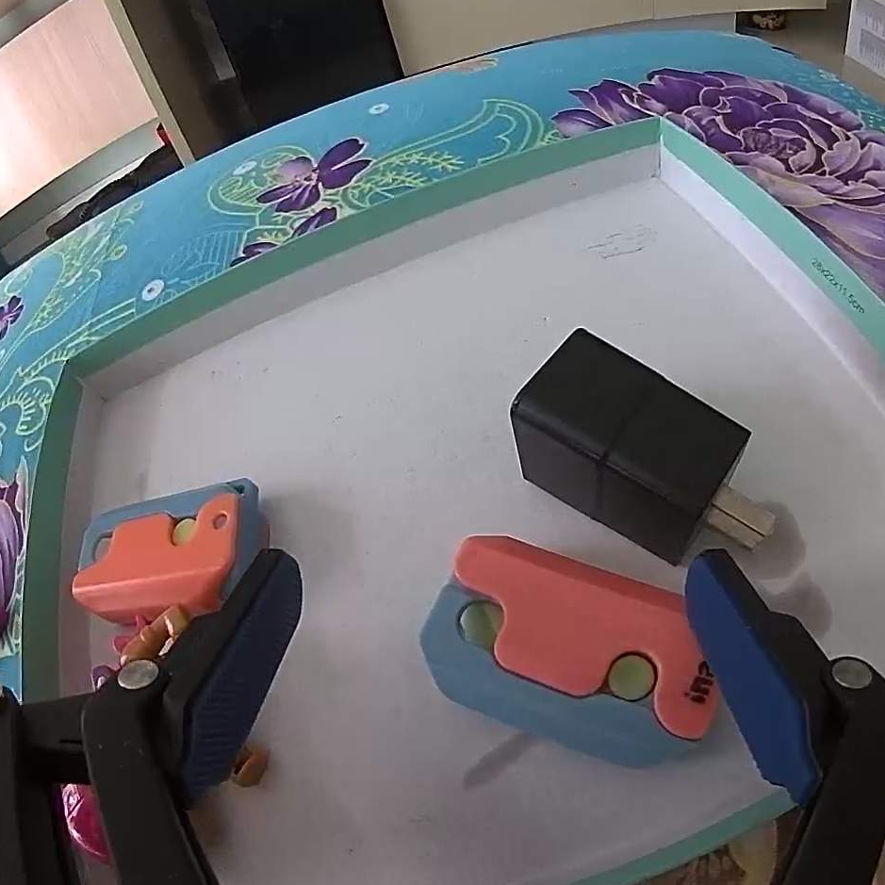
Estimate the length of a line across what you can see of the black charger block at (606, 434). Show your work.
True size: about 4.9 cm
Edge pixels: (523, 385), (713, 498)
Size in pixels = sqrt((713 - 523)^2 + (498 - 385)^2) = 221 px
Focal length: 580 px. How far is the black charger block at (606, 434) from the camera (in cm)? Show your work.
Depth = focal length * true size / size in pixels = 580 * 4.9 / 221 = 12.9 cm
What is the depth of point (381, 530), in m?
0.164
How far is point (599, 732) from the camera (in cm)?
10.7
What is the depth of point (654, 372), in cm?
13.1
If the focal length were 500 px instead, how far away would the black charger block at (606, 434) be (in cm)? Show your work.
Depth = focal length * true size / size in pixels = 500 * 4.9 / 221 = 11.1 cm
